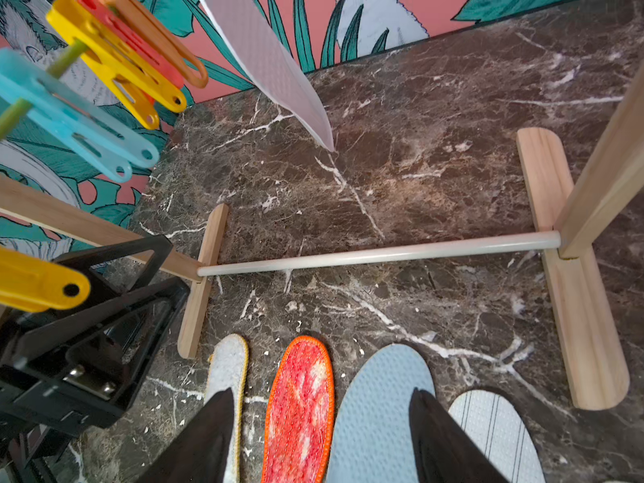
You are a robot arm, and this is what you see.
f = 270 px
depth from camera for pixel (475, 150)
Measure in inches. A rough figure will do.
12 inches.
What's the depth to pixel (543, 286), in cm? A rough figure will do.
That's 23 centimeters.
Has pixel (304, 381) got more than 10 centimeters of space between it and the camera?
Yes.
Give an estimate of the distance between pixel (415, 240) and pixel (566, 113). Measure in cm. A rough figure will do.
Roughly 18 centimeters in a straight line.
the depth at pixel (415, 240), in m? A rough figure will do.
Around 0.29 meters.
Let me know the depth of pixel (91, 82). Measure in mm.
569 millimeters.
